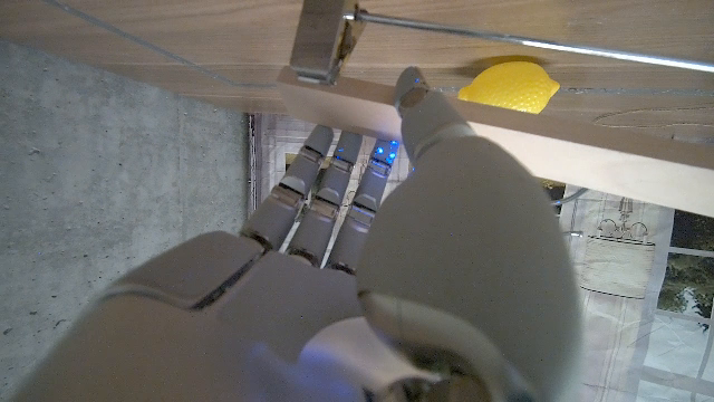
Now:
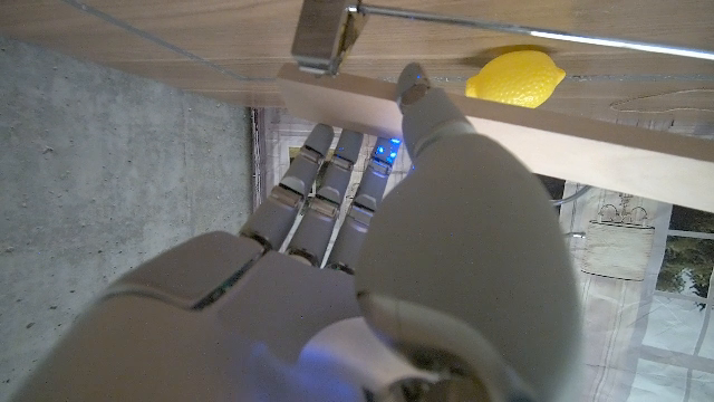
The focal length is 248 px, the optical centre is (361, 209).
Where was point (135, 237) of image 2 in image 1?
[123, 241]
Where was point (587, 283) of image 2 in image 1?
[586, 299]
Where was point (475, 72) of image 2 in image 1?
[468, 82]
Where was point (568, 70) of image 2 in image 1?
[562, 83]
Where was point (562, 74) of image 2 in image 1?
[556, 86]
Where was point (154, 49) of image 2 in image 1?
[144, 53]
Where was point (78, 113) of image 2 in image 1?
[68, 115]
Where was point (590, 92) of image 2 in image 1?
[587, 105]
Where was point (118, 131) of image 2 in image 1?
[110, 134]
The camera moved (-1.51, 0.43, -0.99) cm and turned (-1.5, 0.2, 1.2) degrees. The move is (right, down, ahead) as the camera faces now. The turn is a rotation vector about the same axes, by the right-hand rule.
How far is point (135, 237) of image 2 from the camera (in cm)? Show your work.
Match in image 1: (123, 241)
Lens distortion: small
With the camera's turn undone = (123, 241) rotated by (1.5, -0.2, -1.2) degrees = (123, 239)
Disparity in x = 123 - 135 = -12 px
Pixels from centre = 123 - 361 = -238 px
Depth = (focal length * move right - pixels from centre * move ahead) / disparity = (248 * (-1.51) - (-238) * (-0.99)) / (-12) = (-374.48 - 235.62) / (-12) = -610.1 / (-12) = 50.8 cm
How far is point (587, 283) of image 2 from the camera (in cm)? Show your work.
Match in image 1: (586, 299)
Lens distortion: small
With the camera's turn undone = (586, 299) rotated by (1.5, -0.2, -1.2) degrees = (584, 287)
Disparity in y = 287 - 283 = 4 px, too small to triangulate
Depth ≈ 55.9 cm
